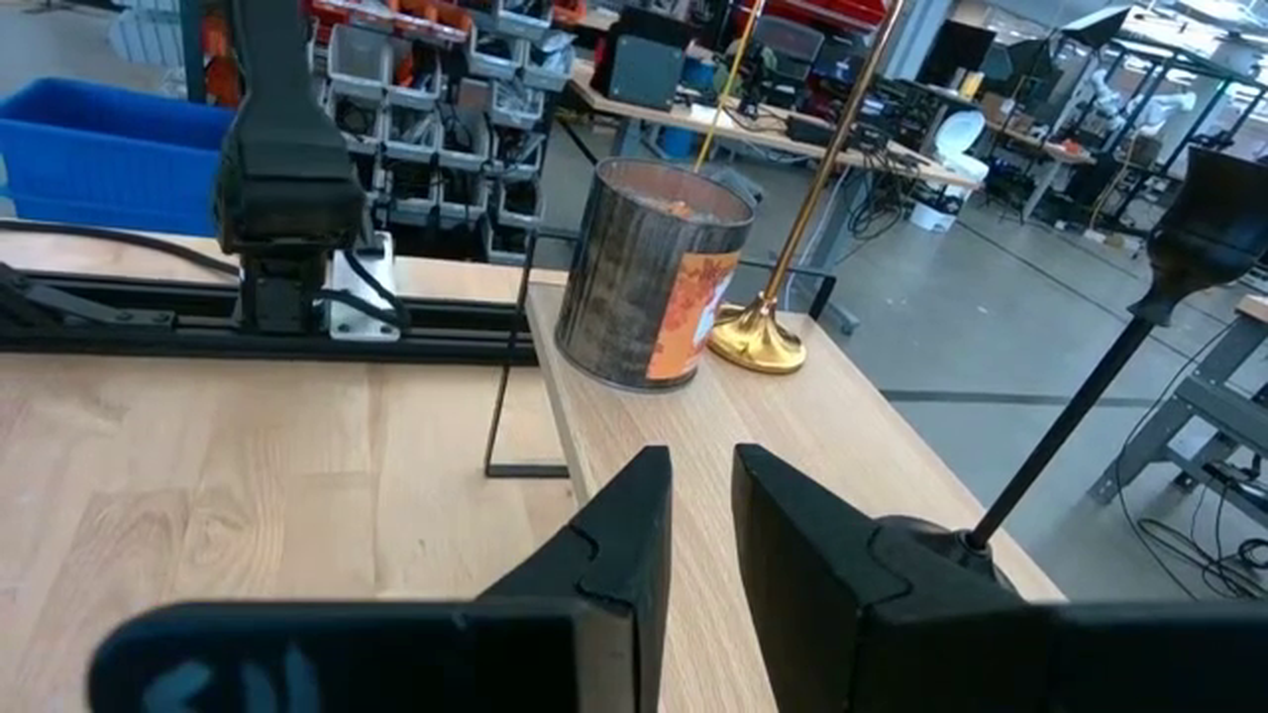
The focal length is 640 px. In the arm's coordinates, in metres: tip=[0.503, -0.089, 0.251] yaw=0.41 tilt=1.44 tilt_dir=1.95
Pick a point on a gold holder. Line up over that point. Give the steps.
Gold holder: pixel (749, 339)
Going straight down, the gripper lands: below the image
Offset right in the image ≈ 0.072 m
Offset up in the image ≈ 0.236 m
Image right, in the arm's axes = (cos(yaw), sin(yaw)) = (cos(0.41), sin(0.41)) = (0.917, 0.399)
Image up, in the arm's axes = (-sin(yaw), cos(yaw)) = (-0.399, 0.917)
Move = offset right × image right + offset up × image up = 0.072 × (0.917, 0.399) + 0.236 × (-0.399, 0.917) = (-0.028, 0.245) m
New position = tip + move = (0.503, -0.089) + (-0.028, 0.245) = (0.475, 0.156) m
Distance to move = √((-0.028)² + 0.245²) = 0.247 m
Lined up already (within 0.02 m)? 0.247 ≥ 0.02, so no
